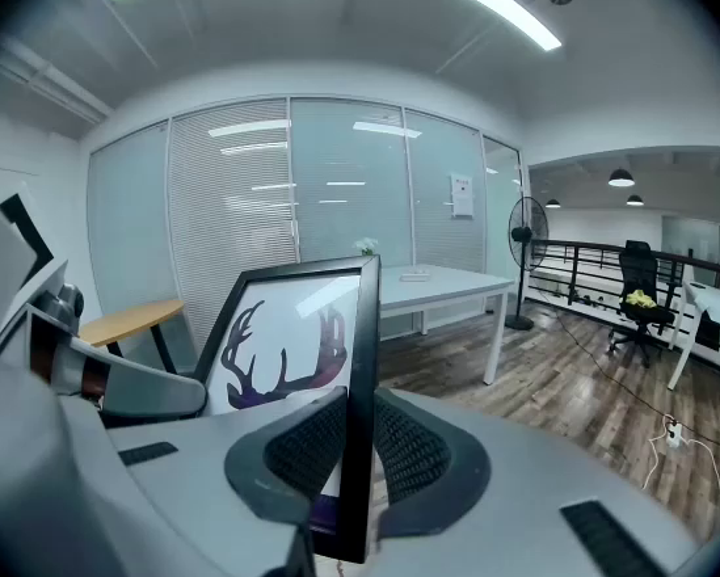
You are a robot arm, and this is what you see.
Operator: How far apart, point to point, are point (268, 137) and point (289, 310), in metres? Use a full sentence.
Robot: Measured in 3D, the distance from point (268, 137) to point (289, 310) is 1.88 meters.
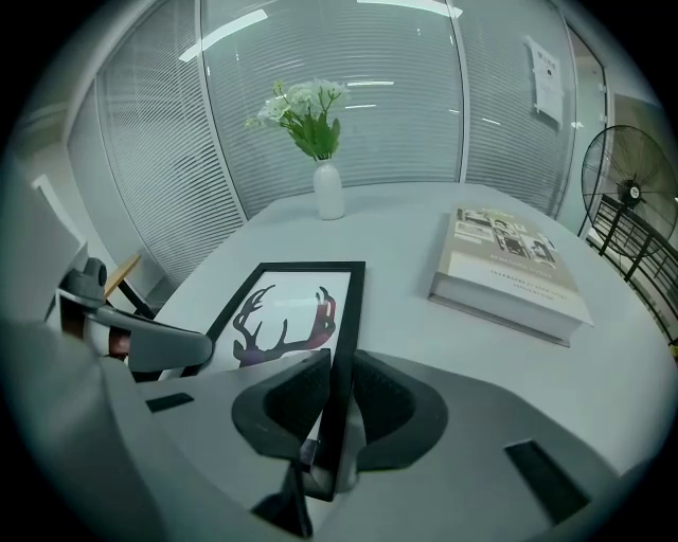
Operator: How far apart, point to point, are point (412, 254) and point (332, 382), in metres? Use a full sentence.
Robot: Measured in 3D, the distance from point (412, 254) to point (332, 382) is 0.18 meters.
